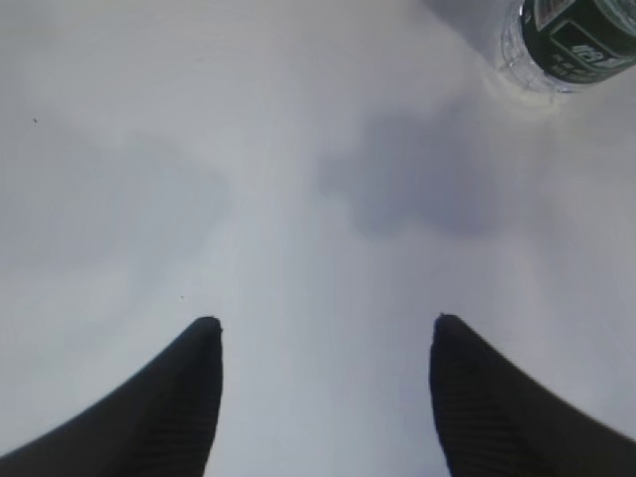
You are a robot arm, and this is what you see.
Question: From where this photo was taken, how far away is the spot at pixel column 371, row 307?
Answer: 260mm.

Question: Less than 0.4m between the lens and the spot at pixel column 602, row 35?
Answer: Yes.

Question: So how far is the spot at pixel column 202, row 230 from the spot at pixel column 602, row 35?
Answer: 199mm.

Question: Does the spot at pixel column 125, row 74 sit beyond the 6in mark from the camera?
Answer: Yes.

